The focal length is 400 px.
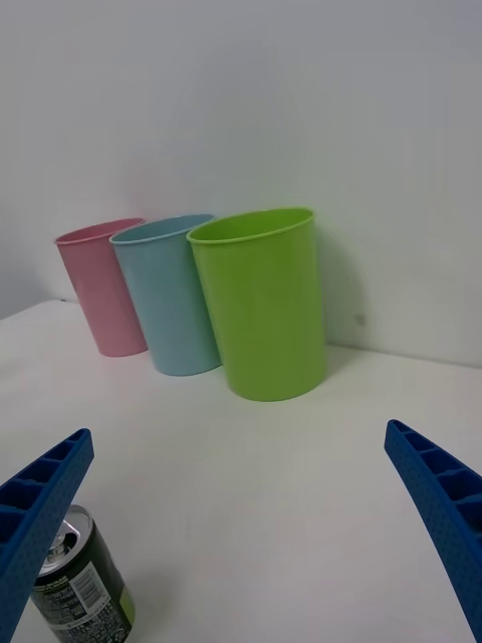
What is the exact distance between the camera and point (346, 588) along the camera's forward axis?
296 millimetres

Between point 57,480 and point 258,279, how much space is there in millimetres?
362

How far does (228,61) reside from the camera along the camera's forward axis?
525mm

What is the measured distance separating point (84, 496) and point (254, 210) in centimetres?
44.8

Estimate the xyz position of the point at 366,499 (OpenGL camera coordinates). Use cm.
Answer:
(12.0, -16.3, -36.3)

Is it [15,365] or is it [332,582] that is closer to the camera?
[332,582]

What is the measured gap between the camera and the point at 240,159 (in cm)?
57.9

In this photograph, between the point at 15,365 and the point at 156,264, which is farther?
the point at 15,365

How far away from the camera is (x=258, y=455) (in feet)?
1.446

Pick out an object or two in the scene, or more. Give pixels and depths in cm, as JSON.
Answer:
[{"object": "aluminum can", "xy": [81, 589], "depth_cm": 25.4}]

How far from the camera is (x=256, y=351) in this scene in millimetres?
496

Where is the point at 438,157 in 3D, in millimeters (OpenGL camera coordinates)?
(225, 187, -436)

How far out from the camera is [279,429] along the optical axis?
1.552 feet

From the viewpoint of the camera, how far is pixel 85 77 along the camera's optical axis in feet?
2.261

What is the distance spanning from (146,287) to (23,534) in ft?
1.625

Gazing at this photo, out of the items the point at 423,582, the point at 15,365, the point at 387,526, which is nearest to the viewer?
the point at 423,582

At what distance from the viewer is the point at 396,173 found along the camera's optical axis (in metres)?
0.469

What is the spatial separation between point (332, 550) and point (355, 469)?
0.092 meters
